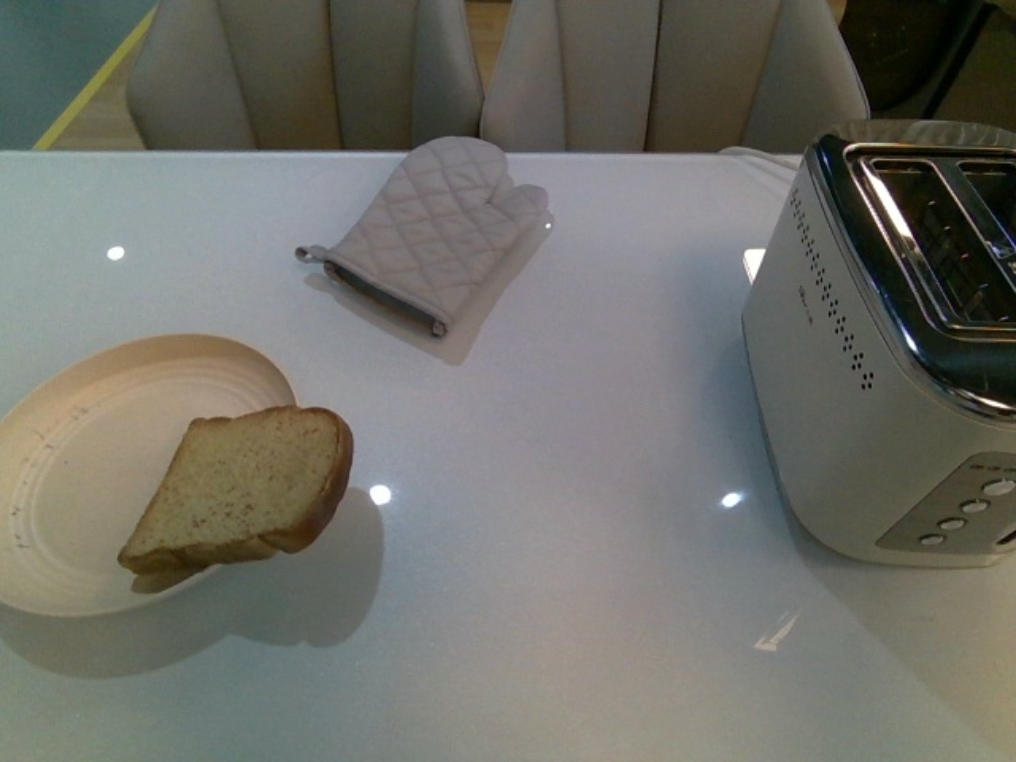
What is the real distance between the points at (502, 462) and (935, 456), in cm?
27.9
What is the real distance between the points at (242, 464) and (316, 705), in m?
0.159
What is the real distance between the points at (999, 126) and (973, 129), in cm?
1.8
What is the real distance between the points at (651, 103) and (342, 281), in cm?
56.3
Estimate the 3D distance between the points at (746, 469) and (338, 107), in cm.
80.0
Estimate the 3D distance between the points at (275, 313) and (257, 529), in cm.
26.1
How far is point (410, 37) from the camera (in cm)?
83.5
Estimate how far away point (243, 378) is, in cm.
51.4
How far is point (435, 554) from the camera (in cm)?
42.9
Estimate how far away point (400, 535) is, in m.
0.432
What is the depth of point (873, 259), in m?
0.331
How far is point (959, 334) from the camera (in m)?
0.301
